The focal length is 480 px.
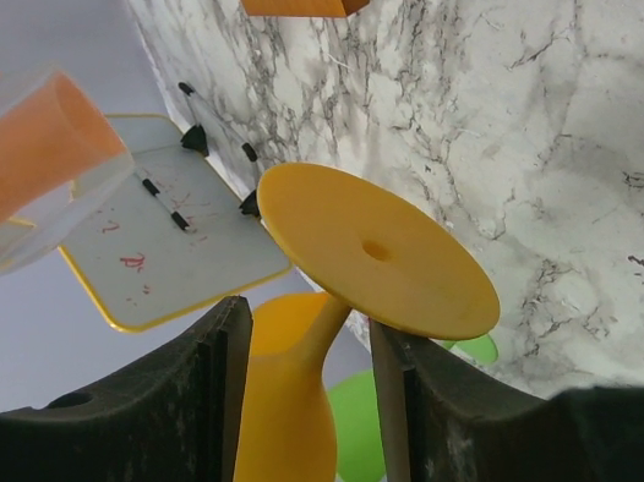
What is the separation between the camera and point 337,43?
1.024 ft

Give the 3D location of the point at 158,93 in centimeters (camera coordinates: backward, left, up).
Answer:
(-83.7, 28.4, 25.6)

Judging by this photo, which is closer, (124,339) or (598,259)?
(598,259)

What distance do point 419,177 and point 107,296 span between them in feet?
1.131

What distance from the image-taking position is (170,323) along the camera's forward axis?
0.831 metres

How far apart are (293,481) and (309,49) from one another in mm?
289

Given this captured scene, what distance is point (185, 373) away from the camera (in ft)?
0.286

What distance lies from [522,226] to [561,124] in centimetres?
8.0

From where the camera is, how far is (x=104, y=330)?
2.701 ft

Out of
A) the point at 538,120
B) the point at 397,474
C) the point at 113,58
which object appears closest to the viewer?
the point at 397,474

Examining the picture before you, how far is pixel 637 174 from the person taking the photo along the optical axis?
19.7 cm

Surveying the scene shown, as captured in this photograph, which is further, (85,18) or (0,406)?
(0,406)

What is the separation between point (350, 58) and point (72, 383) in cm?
73.5

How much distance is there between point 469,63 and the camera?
23.3 centimetres

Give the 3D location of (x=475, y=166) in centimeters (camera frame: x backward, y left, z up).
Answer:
(-27.8, -8.9, 4.3)

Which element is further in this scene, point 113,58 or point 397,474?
point 113,58

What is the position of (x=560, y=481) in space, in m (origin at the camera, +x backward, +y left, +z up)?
(-0.033, -0.017, -0.017)

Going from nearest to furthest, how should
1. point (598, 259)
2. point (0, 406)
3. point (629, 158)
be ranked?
point (629, 158) < point (598, 259) < point (0, 406)

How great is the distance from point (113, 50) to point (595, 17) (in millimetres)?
704

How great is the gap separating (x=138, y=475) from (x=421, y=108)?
26.0cm

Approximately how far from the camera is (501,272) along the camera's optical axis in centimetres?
32.4

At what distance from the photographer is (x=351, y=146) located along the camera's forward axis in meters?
0.384

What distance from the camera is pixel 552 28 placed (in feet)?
0.615
